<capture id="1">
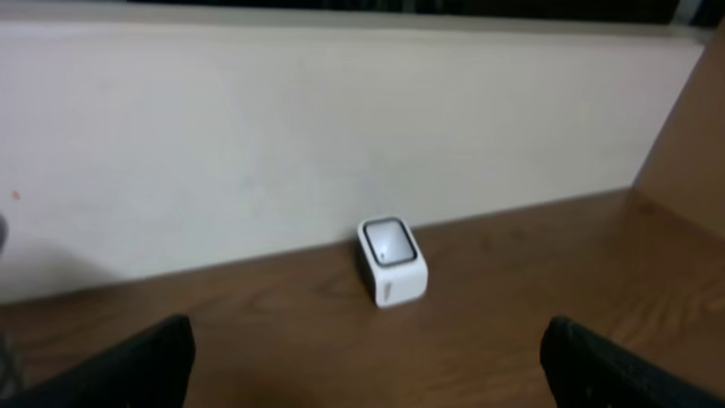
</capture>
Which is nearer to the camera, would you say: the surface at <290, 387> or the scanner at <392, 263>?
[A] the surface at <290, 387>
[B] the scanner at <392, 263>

A

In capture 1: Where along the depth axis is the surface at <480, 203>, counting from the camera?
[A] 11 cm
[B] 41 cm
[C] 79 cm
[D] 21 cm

C

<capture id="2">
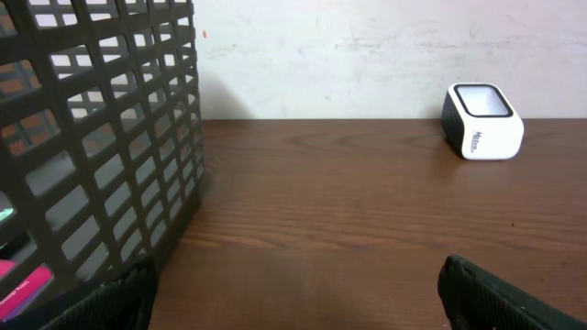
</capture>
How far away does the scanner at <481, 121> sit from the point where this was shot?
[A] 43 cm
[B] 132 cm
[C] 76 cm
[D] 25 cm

A

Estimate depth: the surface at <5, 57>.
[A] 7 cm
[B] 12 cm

B

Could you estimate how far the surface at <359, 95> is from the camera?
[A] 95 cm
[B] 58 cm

B

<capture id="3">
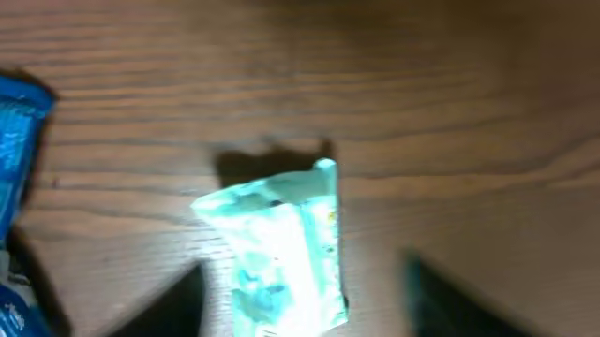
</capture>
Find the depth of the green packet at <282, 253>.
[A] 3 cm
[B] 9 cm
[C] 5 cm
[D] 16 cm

D

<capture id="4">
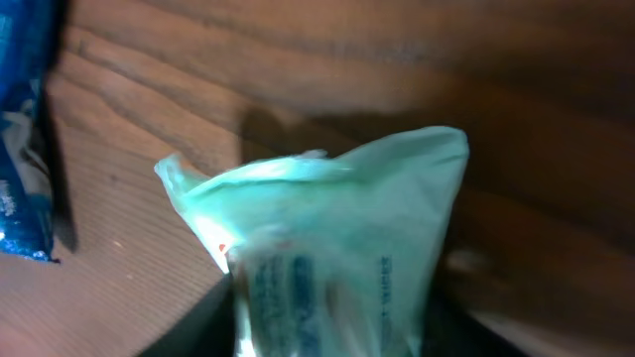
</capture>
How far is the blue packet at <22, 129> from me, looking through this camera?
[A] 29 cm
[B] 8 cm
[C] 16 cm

C

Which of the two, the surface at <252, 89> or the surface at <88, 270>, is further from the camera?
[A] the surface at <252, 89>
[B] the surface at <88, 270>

B

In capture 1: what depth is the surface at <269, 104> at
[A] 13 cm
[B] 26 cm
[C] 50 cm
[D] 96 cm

C

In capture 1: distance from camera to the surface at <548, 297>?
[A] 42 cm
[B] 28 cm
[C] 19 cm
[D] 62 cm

D

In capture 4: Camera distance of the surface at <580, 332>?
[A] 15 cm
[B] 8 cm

B

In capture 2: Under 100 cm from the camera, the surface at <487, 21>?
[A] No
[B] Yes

B

